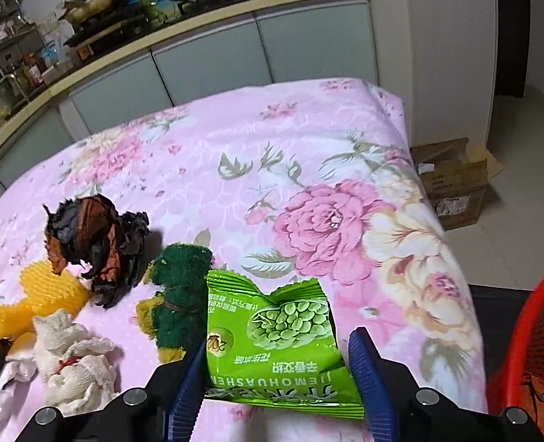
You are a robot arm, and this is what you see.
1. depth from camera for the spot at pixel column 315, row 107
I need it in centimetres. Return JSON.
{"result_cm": 32.8}
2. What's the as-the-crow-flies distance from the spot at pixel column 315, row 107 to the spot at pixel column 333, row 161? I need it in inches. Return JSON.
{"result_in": 4.4}
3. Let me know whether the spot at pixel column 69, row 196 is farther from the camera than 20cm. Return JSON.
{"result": true}
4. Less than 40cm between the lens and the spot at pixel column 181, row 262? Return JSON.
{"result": true}
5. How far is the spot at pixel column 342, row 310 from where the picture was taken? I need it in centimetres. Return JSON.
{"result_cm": 15.4}
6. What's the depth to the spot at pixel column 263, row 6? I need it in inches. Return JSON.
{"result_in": 33.6}
